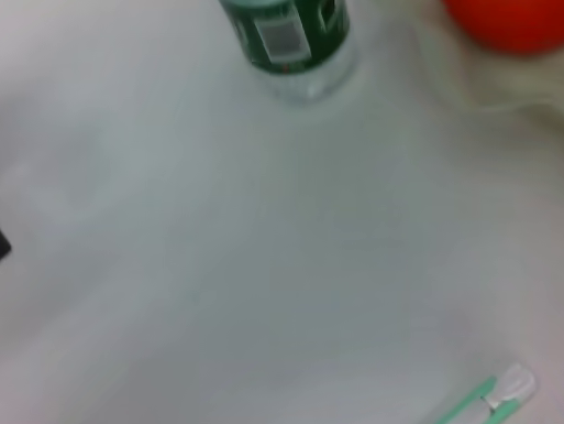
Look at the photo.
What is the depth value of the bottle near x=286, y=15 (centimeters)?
30.6 centimeters or so.
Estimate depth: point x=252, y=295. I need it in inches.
13.0 inches.
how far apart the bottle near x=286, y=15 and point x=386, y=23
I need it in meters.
0.098 meters or so.
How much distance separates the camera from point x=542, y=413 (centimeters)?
Around 27.8 centimeters.
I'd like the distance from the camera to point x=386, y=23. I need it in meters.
Depth: 0.382 meters.
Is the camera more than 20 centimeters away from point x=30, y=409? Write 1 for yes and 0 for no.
1
